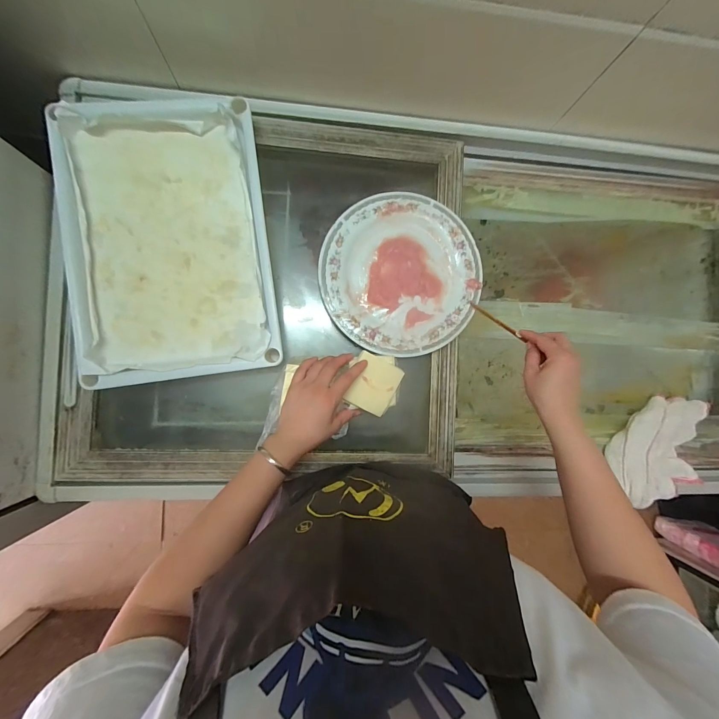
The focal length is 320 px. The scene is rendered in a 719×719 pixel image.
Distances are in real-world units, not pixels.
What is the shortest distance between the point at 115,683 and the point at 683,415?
839 mm

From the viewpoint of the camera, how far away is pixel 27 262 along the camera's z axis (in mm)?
451

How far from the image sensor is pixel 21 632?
47.00 inches

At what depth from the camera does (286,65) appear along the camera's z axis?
539 millimetres

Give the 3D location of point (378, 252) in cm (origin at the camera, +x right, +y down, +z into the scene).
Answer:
(3.0, -17.0, 50.9)

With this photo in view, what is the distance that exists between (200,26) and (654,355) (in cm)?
90.7

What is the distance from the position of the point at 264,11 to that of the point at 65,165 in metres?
0.366

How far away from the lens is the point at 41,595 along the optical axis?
4.297 feet

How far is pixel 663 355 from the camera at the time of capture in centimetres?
59.8

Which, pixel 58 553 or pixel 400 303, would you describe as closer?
pixel 400 303

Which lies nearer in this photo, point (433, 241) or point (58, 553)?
point (433, 241)

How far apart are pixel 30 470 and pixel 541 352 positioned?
72.6cm

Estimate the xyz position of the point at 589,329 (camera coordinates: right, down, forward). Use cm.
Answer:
(42.0, -5.5, 58.9)

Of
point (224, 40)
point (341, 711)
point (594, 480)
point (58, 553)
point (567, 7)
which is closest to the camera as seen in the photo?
point (341, 711)

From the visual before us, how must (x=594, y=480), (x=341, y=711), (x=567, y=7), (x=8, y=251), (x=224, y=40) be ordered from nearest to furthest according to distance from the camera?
(x=341, y=711) < (x=594, y=480) < (x=8, y=251) < (x=224, y=40) < (x=567, y=7)

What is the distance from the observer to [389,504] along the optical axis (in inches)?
11.97

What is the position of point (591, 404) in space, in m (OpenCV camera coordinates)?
(0.430, 0.084, 0.596)

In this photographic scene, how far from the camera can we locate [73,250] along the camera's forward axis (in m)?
0.439

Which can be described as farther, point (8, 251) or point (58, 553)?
point (58, 553)

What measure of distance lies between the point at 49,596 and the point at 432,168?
2035mm

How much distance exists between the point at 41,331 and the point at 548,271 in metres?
0.823

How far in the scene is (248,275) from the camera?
47.3 centimetres

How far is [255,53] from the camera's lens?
1.670ft
